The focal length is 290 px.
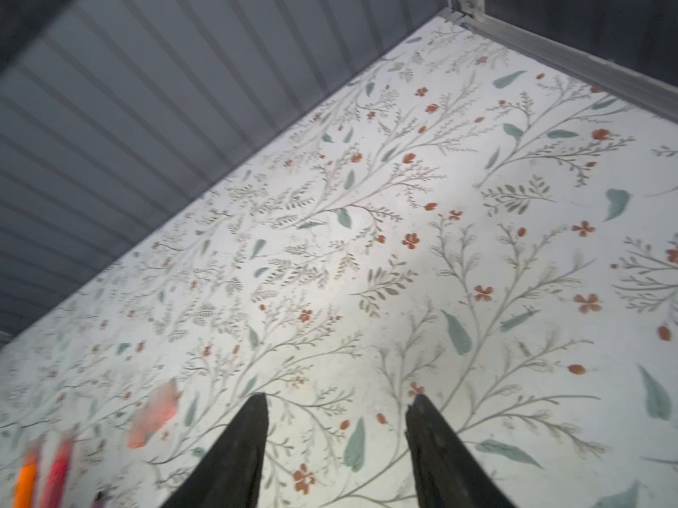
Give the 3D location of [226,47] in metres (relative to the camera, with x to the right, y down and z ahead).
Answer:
(-0.171, -0.294, 0.426)

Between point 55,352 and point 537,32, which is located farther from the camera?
point 55,352

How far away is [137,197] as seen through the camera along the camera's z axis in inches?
21.67

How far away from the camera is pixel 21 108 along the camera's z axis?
0.409m

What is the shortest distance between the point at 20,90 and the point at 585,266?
0.689m

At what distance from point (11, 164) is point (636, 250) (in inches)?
30.84

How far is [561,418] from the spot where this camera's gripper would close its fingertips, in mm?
160

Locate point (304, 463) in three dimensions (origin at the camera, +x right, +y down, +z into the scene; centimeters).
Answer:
(-2.7, 15.6, 23.0)

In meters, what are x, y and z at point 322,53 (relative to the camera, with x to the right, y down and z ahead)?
(-0.027, -0.312, 0.467)

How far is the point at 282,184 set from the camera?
0.426m

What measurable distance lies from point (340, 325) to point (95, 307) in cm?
52.3

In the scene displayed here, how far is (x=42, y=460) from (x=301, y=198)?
1.597 feet

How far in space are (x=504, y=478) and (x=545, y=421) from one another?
0.131 feet

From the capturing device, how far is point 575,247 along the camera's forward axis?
20.7 centimetres

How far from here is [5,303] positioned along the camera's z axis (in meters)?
0.635

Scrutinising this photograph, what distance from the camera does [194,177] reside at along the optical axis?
555 millimetres

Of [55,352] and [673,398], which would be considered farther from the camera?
[55,352]

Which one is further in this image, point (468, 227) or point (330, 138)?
point (330, 138)

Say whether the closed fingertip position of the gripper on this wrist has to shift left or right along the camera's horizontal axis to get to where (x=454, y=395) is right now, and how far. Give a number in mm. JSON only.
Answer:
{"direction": "right", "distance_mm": 82}

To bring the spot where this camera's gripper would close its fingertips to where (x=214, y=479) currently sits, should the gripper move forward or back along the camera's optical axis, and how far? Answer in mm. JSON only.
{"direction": "back", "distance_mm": 33}

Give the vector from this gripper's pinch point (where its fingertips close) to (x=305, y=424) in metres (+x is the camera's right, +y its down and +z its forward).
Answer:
(-0.027, 0.086, 0.148)

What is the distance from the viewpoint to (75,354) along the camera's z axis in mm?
485

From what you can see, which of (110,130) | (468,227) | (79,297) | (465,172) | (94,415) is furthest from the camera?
(79,297)

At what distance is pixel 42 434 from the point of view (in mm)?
420

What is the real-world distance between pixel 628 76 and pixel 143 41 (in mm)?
574

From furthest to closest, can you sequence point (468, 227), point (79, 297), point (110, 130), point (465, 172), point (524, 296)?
point (79, 297)
point (110, 130)
point (465, 172)
point (468, 227)
point (524, 296)

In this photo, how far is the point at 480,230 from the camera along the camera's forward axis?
24.7cm
